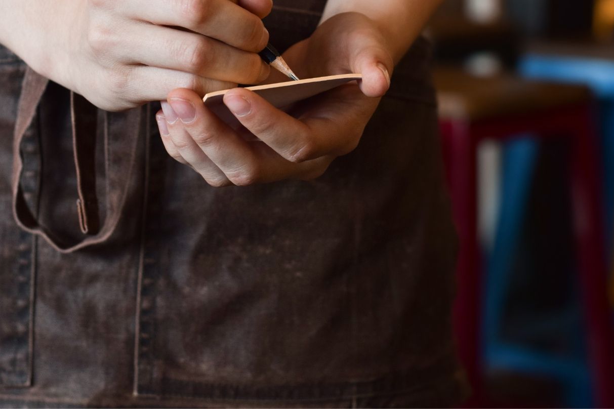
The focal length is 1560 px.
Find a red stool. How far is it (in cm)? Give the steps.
Location: (501, 124)
Endpoints: (496, 77), (598, 404)
Span in the image = sqrt((598 - 496)^2 + (404 - 77)^2) = 343 px
True span: about 54.3 cm
Depth = focal length * true span / span in the image = 1560 * 54.3 / 343 = 247.0 cm
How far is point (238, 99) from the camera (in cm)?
141.0
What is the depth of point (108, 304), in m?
1.587
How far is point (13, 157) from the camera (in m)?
1.571
